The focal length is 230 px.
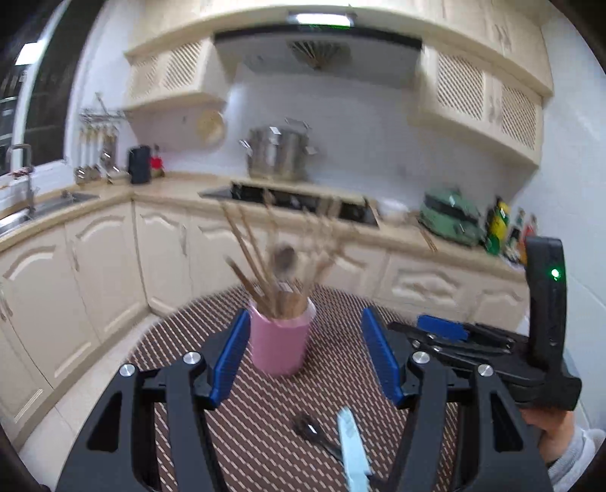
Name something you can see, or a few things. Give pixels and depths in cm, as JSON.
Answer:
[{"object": "extractor hood", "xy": [318, 56], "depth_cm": 81.0}]

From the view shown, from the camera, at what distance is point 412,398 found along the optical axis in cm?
6.3

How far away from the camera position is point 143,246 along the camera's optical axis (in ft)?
3.31

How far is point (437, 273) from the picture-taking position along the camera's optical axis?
0.74m

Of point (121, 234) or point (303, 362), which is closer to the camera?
point (303, 362)

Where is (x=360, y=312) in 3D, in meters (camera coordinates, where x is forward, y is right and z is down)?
(0.473, 0.117, 0.126)

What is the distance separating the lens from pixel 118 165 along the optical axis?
1.17 metres

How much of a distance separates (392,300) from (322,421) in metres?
0.66

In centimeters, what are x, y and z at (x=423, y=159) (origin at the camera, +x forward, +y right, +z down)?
(109.1, 65.0, -51.9)

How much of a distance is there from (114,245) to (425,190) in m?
1.67

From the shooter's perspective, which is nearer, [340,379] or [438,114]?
[340,379]

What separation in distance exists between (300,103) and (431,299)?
119.5cm

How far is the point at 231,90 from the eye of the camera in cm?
116.0

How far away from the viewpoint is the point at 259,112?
1.19m

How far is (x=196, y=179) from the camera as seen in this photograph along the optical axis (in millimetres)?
1311

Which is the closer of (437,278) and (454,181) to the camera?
(437,278)

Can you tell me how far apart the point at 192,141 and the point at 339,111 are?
98.9 centimetres

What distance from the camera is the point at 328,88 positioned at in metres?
1.06
